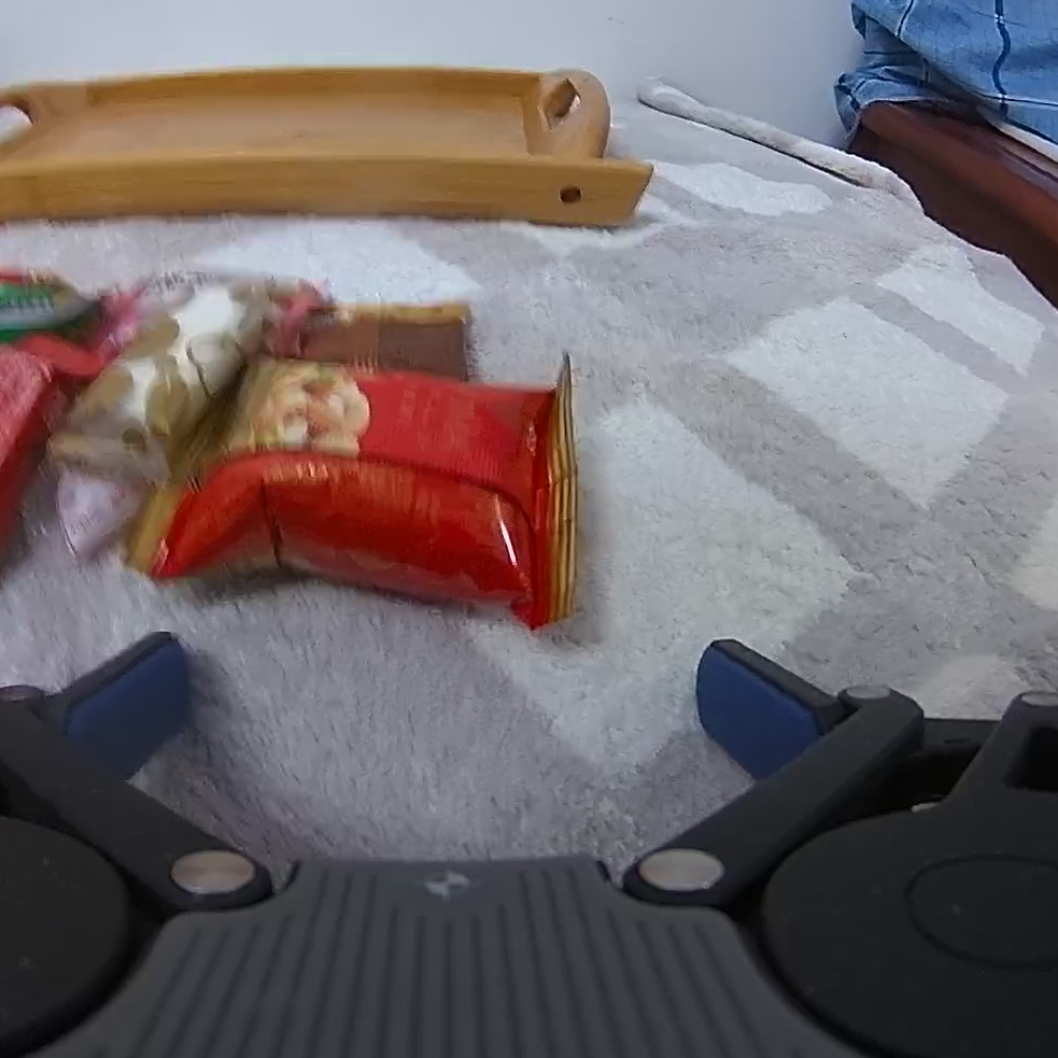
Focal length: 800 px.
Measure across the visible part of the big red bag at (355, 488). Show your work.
Real span ≈ 8.2 cm
Edges: (185, 484), (576, 495)
Apparent span = √((576 - 185)² + (495 - 484)²) = 391 px
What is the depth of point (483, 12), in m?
0.68
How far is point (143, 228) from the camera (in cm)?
30.3
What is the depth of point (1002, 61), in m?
0.53
